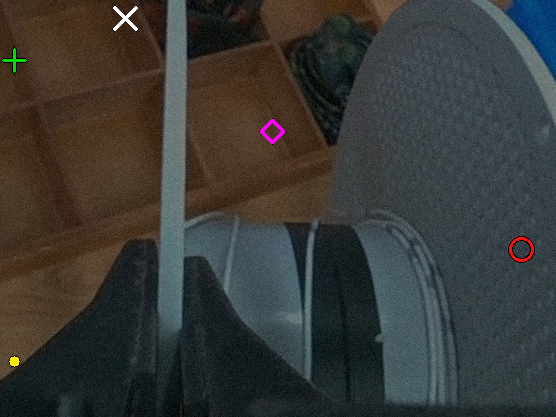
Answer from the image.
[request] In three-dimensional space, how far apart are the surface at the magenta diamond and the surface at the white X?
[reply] 131 millimeters
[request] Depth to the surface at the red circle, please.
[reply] 139 millimeters
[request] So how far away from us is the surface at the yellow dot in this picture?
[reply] 439 millimeters
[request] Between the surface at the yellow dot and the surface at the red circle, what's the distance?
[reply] 369 millimeters
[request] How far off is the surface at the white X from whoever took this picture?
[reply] 509 millimeters
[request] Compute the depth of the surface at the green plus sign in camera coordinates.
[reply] 477 millimeters
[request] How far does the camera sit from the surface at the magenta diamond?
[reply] 550 millimeters
